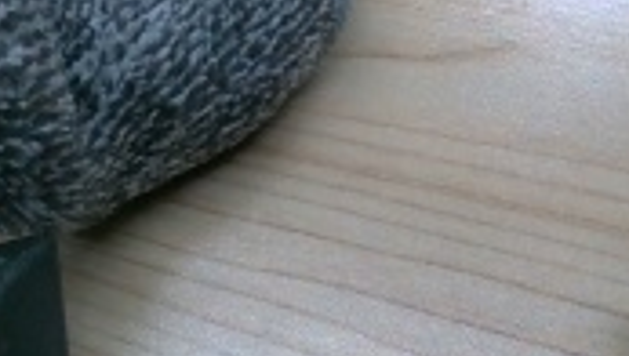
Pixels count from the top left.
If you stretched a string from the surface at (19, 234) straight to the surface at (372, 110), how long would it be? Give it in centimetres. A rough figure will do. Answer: Approximately 6 centimetres
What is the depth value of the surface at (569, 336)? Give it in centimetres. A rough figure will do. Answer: Approximately 11 centimetres
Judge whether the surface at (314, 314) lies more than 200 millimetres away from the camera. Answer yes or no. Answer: No
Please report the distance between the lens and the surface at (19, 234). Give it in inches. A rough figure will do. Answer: Approximately 4 inches
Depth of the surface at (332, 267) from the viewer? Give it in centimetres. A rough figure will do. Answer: Approximately 11 centimetres
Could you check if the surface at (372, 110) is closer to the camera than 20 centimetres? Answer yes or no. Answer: Yes
